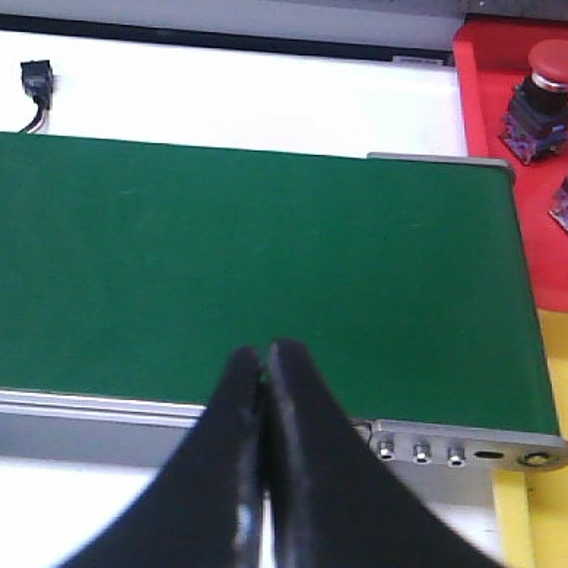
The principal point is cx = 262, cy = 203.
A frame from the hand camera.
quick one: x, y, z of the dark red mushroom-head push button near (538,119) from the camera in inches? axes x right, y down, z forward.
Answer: [6.8, -2.1, 17.9]
